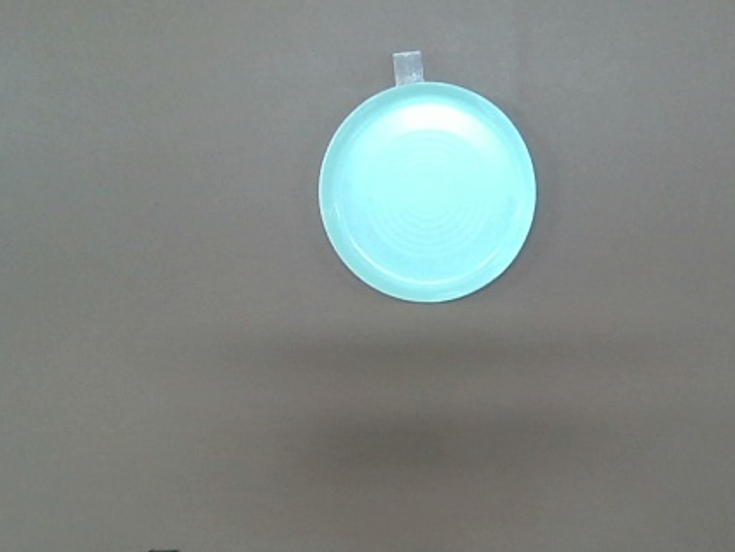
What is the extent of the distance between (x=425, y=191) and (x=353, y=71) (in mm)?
116

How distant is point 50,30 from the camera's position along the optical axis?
59.6 cm

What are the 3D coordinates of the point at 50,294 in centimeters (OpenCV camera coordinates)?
(-29.1, 1.8, 63.6)

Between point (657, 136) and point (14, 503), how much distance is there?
0.70 metres

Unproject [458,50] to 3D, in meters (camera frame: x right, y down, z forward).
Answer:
(0.076, -0.186, 0.556)

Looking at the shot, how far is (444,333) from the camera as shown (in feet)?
1.96

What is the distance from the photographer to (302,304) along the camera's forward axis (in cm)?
60.8

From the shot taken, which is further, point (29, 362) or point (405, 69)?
point (29, 362)

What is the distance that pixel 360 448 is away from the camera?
0.62 meters

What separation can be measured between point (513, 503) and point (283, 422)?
9.13 inches

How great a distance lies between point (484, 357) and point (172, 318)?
0.29m

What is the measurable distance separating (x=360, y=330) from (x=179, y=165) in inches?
8.45

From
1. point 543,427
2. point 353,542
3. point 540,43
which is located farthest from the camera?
point 353,542

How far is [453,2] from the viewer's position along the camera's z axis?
1.807 ft

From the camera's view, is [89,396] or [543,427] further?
[89,396]

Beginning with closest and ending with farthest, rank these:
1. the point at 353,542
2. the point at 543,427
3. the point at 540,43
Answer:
the point at 540,43 → the point at 543,427 → the point at 353,542

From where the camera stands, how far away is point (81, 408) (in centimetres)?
65.2

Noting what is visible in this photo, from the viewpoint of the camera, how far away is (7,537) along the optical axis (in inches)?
27.00

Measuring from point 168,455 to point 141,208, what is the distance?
0.24m

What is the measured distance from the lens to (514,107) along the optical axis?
21.96 inches

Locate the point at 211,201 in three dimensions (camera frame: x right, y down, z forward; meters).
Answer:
(-0.136, -0.065, 0.603)

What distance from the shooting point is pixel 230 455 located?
2.104 feet

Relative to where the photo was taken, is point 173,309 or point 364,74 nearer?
point 364,74
